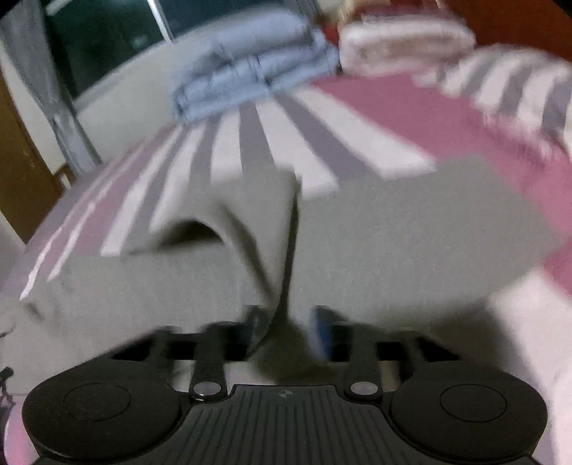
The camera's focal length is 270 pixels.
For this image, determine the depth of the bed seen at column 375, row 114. roughly 0.365 meters
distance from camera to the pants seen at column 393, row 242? roughly 0.175 meters
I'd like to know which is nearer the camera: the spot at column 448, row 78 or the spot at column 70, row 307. the spot at column 70, row 307
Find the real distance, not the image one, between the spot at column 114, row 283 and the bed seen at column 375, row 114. roughly 0.422 meters
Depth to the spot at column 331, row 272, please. roughly 0.172 meters
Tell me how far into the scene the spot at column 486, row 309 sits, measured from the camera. roughly 0.120 meters
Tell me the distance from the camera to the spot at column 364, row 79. roughly 0.568 meters
